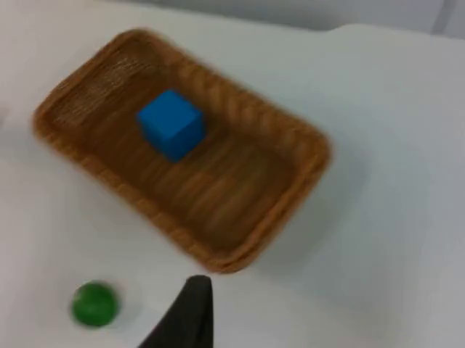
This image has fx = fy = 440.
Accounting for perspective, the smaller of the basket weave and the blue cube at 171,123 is the blue cube.
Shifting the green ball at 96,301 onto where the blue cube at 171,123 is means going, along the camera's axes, 6.2cm right, 17.1cm up and 5.1cm forward.
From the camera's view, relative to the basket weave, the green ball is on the left.
